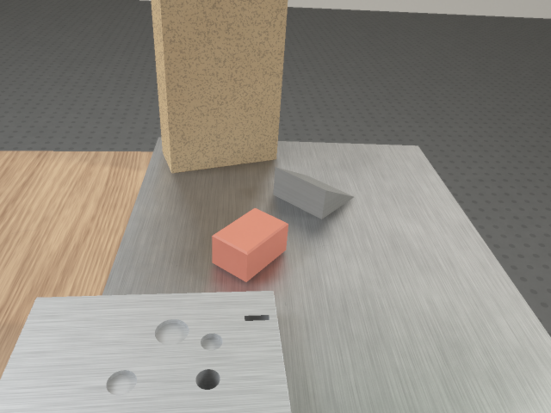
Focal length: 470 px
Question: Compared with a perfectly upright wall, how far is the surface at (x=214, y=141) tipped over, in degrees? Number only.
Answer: 0

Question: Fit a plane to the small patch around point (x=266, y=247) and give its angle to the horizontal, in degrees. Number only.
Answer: 89

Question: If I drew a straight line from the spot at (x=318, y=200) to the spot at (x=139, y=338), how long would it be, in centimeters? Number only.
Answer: 20

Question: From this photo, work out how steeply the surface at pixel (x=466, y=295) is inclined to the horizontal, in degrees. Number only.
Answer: 0

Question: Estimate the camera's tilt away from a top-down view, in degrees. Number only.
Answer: 57

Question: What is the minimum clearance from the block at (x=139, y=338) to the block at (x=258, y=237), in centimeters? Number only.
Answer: 3

